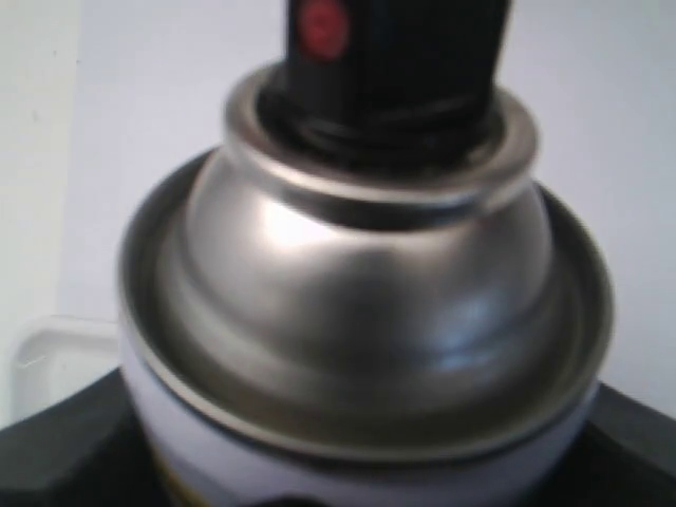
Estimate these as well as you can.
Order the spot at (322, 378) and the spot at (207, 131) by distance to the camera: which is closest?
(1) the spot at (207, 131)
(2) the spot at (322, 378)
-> 2
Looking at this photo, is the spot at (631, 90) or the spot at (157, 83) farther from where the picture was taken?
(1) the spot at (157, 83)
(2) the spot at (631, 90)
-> 1
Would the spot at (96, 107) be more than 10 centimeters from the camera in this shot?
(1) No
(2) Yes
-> 2
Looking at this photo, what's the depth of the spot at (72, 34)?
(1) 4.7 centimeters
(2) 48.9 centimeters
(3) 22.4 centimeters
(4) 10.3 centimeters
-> 3
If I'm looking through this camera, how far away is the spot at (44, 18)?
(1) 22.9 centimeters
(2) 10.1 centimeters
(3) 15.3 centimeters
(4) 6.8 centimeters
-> 1
